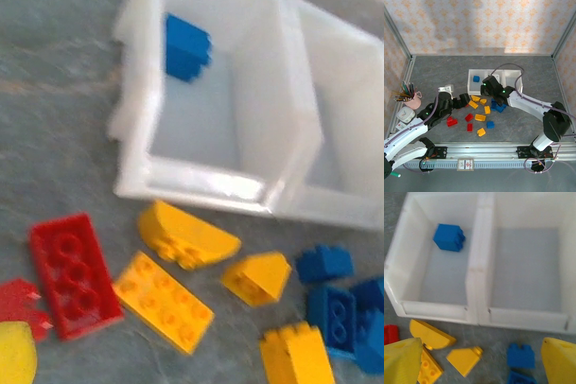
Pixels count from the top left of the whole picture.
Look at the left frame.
Identify whether the red plate at <74, 277> is left or right of the gripper in the image.
Options: left | right
left
Along the gripper's forward direction, how far do the fingertips have left to the red plate at <74, 277>?
Options: 2.7 cm | 5.6 cm | 11.6 cm | 24.1 cm
11.6 cm
